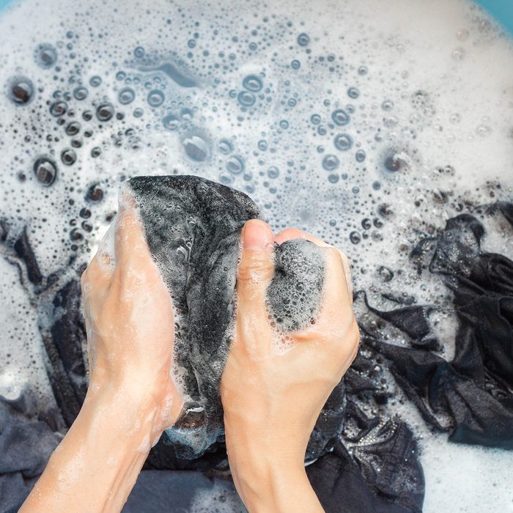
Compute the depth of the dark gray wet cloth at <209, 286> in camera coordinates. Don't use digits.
Sixty-six centimetres.

